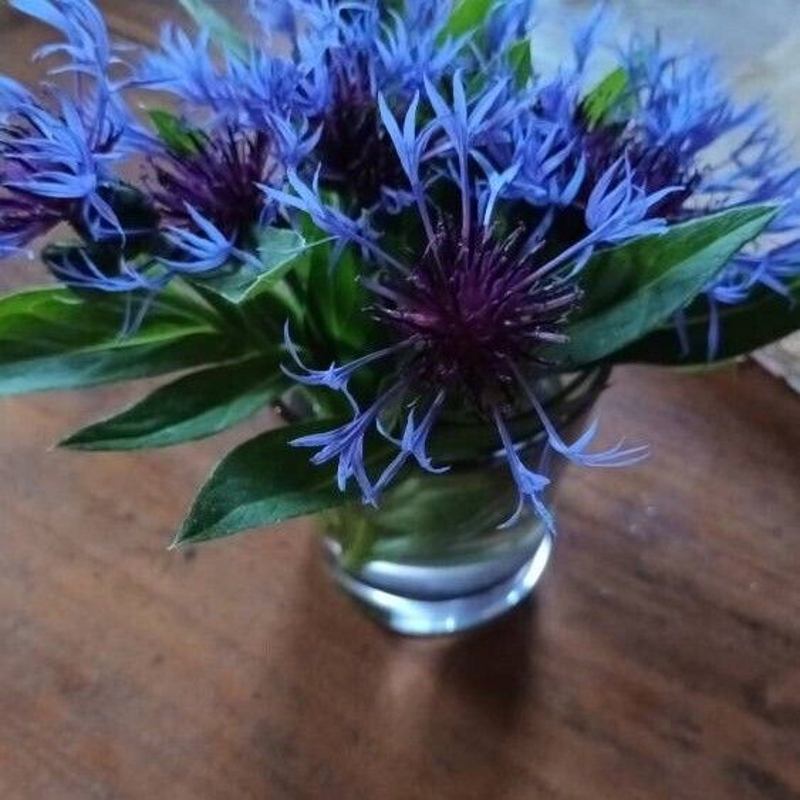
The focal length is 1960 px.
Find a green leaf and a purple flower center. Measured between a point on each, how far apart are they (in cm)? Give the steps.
Green leaf: pixel (654, 280), depth ≈ 33.2 cm
Purple flower center: pixel (475, 314), depth ≈ 31.0 cm
Offset in the image plane ≈ 3.2 cm
Depth offset = 33.2 − 31.0 = 2.2 cm
Distance = √(offset in the image plane² + depth offset²) = √(3.2² + 2.2²) = 3.9 cm
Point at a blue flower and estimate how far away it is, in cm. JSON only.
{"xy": [462, 296], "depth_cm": 31.0}
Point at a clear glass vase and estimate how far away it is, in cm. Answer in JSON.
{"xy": [453, 534], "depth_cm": 39.6}
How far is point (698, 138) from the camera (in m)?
0.354
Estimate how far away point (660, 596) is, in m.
0.438
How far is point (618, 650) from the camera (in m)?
0.428
